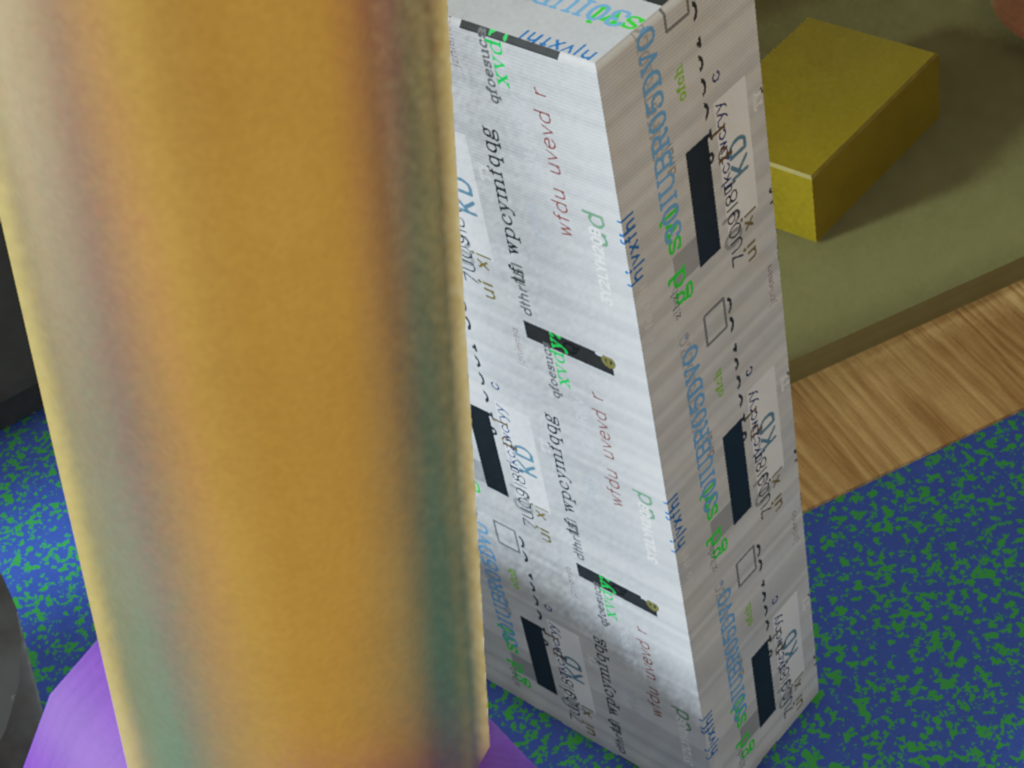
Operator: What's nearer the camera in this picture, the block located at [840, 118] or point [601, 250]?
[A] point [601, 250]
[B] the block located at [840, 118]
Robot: [A] point [601, 250]
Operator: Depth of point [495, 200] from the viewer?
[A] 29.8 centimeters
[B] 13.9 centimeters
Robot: [A] 29.8 centimeters
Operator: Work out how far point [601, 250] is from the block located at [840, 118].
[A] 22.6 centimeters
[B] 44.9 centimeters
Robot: [A] 22.6 centimeters
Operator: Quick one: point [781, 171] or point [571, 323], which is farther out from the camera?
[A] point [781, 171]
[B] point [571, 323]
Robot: [A] point [781, 171]
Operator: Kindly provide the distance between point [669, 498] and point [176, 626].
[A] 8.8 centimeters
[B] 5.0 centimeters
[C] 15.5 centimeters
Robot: [C] 15.5 centimeters
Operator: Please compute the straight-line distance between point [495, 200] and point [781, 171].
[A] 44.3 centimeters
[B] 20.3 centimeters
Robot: [B] 20.3 centimeters
